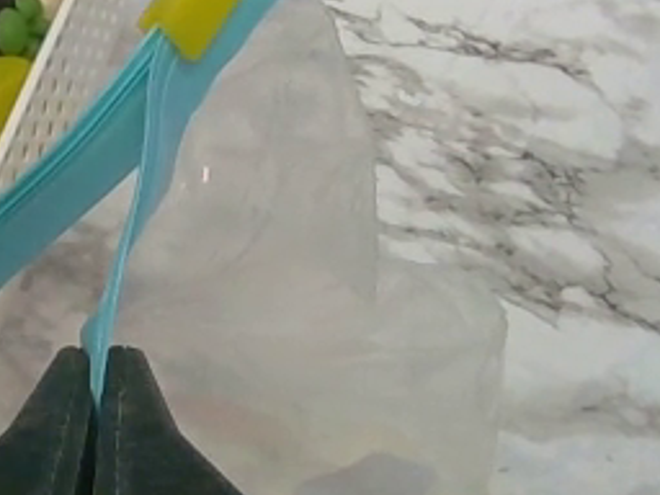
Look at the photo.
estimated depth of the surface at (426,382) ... 44 centimeters.
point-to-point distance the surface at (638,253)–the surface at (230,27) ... 37 centimeters.
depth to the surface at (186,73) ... 15 centimeters.
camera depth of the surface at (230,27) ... 16 centimeters.
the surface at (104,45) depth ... 56 centimeters.
